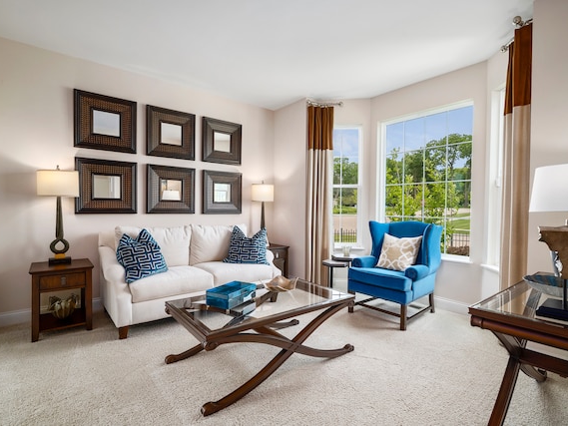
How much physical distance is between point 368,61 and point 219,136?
85.8 inches

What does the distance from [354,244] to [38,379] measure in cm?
363

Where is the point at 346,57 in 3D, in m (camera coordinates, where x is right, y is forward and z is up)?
(0.66, 3.13, 1.62)

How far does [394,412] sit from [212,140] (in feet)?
12.0

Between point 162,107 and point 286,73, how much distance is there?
5.23ft

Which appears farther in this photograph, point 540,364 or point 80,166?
point 80,166

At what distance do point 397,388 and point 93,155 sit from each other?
11.8ft

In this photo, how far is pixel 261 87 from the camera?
3.95m

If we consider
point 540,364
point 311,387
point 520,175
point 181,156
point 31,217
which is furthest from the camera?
point 181,156

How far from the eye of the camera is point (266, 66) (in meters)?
3.37

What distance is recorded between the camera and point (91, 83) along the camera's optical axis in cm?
331

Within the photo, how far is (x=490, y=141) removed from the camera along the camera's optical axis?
10.3ft

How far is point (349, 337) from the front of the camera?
2.72 meters

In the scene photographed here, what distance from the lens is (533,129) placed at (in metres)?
2.26

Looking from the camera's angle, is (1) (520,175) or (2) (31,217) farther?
(2) (31,217)

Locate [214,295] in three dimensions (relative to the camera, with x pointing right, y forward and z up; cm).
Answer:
(-47, 205, -56)

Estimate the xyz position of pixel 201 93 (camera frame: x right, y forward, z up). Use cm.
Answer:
(-111, 409, 161)

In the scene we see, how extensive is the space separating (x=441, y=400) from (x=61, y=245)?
367 centimetres

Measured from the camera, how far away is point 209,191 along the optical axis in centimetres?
416

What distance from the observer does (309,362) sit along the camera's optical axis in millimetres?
2266

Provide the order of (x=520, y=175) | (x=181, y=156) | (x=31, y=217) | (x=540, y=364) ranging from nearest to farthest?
(x=540, y=364) < (x=520, y=175) < (x=31, y=217) < (x=181, y=156)

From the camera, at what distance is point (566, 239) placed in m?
1.58

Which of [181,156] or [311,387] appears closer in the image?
[311,387]
